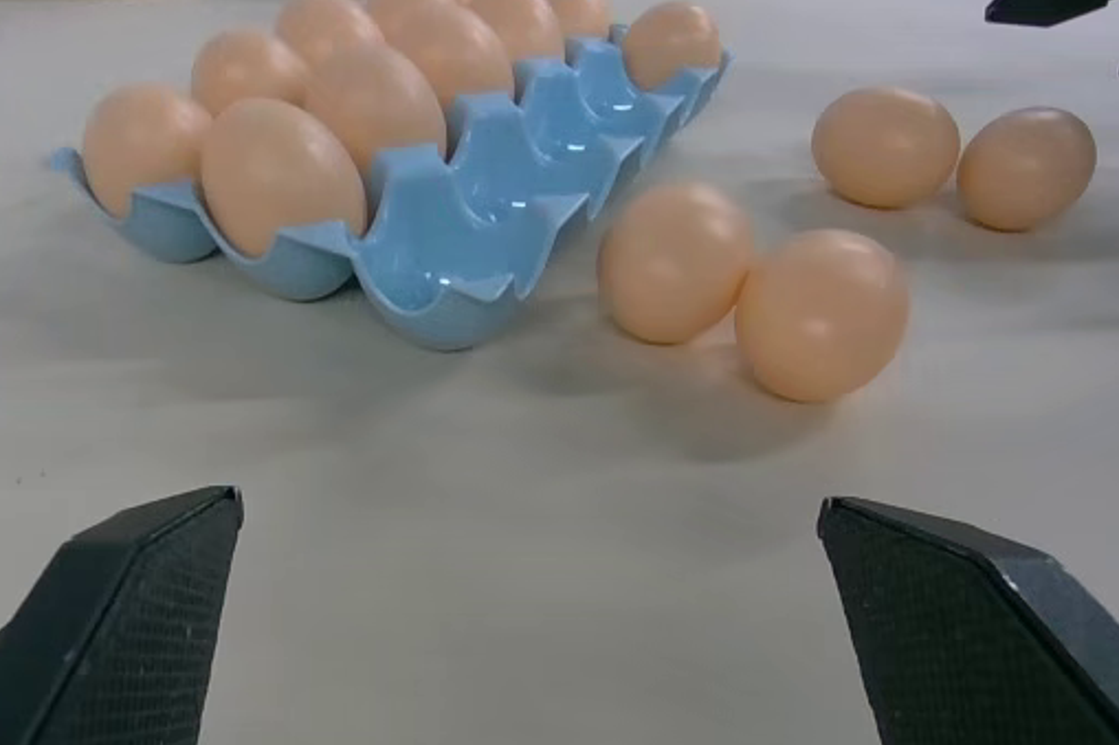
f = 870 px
Q1. Before the grasp: does the tan egg near [821, 308] fit within a 2 cm grip aperture? Write 1 for yes and 0 for no.
A1. 0

Q2. How much distance separates the camera from the tan egg near [821, 308]?
A2. 19.4 cm.

